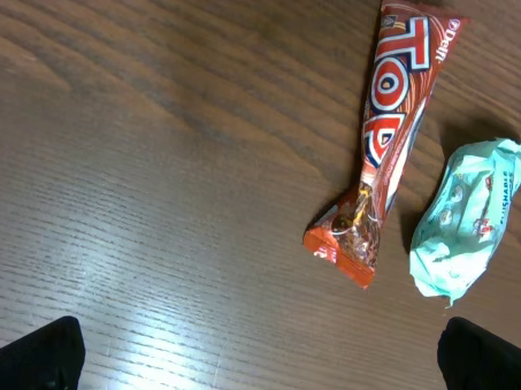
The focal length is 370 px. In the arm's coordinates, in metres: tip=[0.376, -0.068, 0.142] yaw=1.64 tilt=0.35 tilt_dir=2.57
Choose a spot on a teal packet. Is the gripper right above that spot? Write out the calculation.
Teal packet: at (458, 235)
Going straight down, the gripper lands at: (208, 216)
Error right in the picture ≈ 0.159 m
Error up in the picture ≈ -0.009 m
Picture right, in the arm's axes = (cos(yaw), sin(yaw)) = (cos(1.64), sin(1.64)) = (-0.069, 0.998)
Picture up, in the arm's axes = (-sin(yaw), cos(yaw)) = (-0.998, -0.069)
Move = error right × picture right + error up × picture up = 0.159 × (-0.069, 0.998) + (-0.009) × (-0.998, -0.069) = (-0.002, 0.159) m
New position = tip + move = (0.376, -0.068) + (-0.002, 0.159) = (0.374, 0.091) m
Distance to move = √((-0.002)² + 0.159²) = 0.159 m
Lined up (within 0.02 m)? 0.159 ≥ 0.02, so no
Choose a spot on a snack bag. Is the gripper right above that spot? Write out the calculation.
Snack bag: at (420, 31)
Going straight down, the gripper lands at: (208, 216)
Error right in the picture ≈ 0.119 m
Error up in the picture ≈ 0.113 m
Picture right, in the arm's axes = (cos(yaw), sin(yaw)) = (cos(1.64), sin(1.64)) = (-0.069, 0.998)
Picture up, in the arm's axes = (-sin(yaw), cos(yaw)) = (-0.998, -0.069)
Move = error right × picture right + error up × picture up = 0.119 × (-0.069, 0.998) + 0.113 × (-0.998, -0.069) = (-0.121, 0.111) m
New position = tip + move = (0.376, -0.068) + (-0.121, 0.111) = (0.255, 0.043) m
Distance to move = √((-0.121)² + 0.111²) = 0.164 m
Lined up (within 0.02 m)? 0.164 ≥ 0.02, so no
